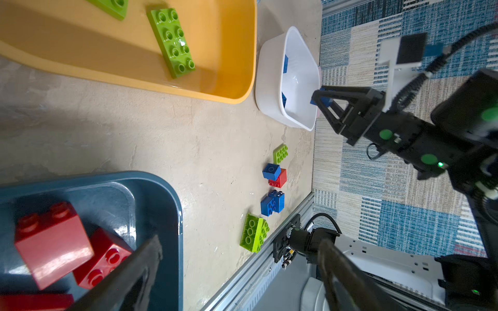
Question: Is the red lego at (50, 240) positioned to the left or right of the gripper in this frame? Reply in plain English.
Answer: The lateral correction needed for the red lego at (50, 240) is to the left.

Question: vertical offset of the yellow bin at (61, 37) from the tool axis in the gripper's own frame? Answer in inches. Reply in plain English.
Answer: In the gripper frame, the vertical correction needed to align with the yellow bin at (61, 37) is 4.0 inches up.

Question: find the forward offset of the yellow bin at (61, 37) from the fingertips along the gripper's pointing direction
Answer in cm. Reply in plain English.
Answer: For the fingertips to be even with the yellow bin at (61, 37), the arm must advance 9.5 centimeters.

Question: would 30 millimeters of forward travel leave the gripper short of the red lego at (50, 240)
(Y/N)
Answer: N

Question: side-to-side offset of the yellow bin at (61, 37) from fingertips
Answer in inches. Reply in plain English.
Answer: In the left-right direction, the yellow bin at (61, 37) is displaced from the claw by 5.5 inches to the left.

